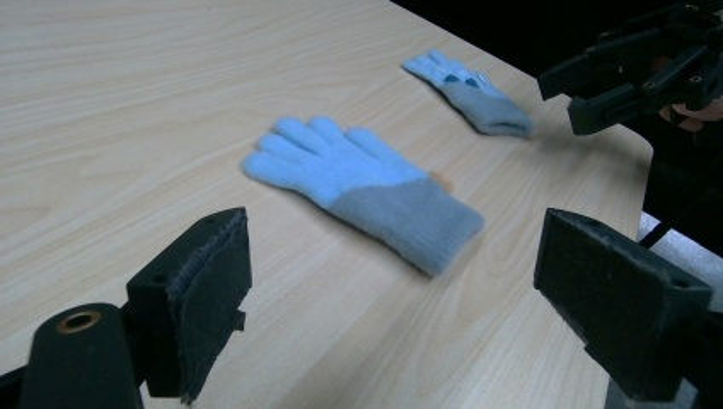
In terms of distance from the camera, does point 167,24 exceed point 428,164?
yes
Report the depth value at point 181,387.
6.6 centimetres
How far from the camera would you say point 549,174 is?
28.9 centimetres
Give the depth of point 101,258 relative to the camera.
15.1 centimetres
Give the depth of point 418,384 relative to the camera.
14.9 centimetres
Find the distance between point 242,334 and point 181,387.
8.2 centimetres
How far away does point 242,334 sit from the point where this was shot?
14.5 centimetres
